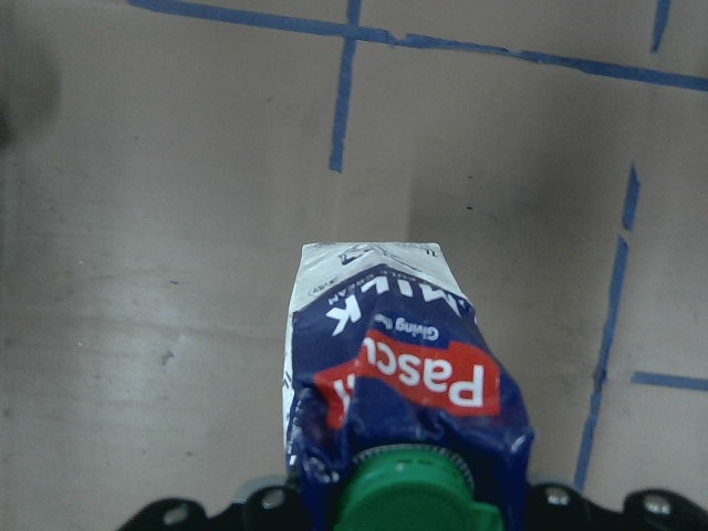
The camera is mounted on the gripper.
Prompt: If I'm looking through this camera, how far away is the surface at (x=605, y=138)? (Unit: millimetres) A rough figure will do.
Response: I'd say 407 mm.

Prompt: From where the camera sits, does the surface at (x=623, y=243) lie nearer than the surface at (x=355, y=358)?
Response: no

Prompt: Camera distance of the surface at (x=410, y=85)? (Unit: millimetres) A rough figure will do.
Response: 396 mm or so.

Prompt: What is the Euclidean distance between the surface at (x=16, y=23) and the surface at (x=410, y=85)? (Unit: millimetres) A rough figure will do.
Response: That's roughly 299 mm.

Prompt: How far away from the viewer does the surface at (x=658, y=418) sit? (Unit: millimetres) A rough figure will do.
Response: Its depth is about 437 mm.

